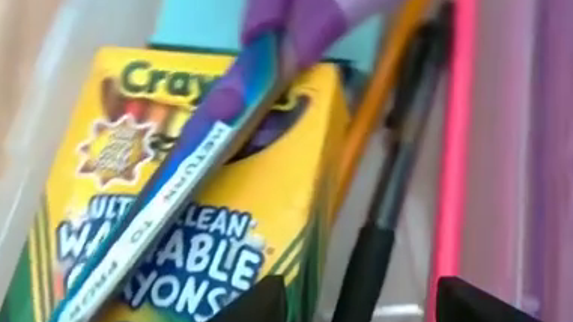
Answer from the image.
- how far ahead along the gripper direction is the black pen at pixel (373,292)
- 29 millimetres
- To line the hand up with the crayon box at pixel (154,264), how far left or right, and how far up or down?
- left by 48 millimetres, then up by 4 millimetres
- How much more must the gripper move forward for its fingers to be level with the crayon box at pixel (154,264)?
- 7 millimetres
